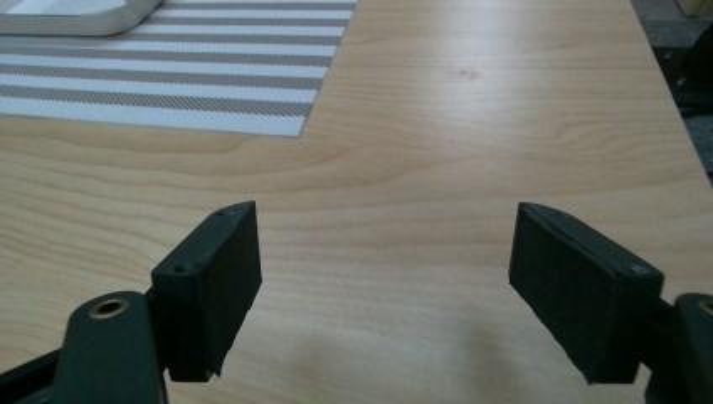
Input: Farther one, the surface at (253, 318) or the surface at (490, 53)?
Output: the surface at (490, 53)
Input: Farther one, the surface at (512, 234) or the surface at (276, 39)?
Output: the surface at (276, 39)
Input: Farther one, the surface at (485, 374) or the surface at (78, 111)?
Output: the surface at (78, 111)
